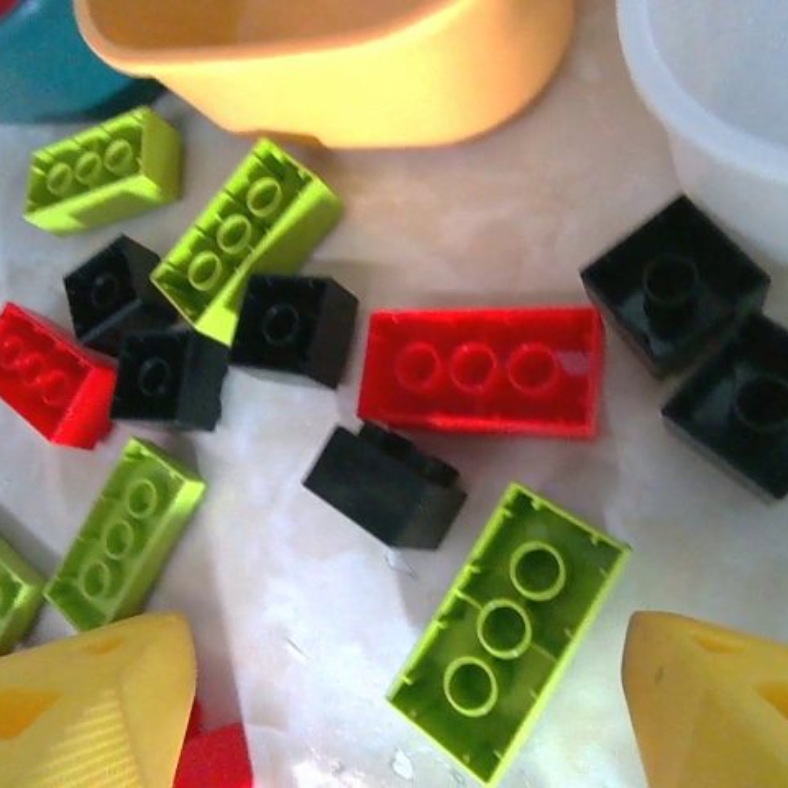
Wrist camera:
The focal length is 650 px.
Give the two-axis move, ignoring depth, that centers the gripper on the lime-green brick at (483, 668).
18 mm right and 51 mm down
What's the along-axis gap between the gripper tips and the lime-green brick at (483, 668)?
41 mm
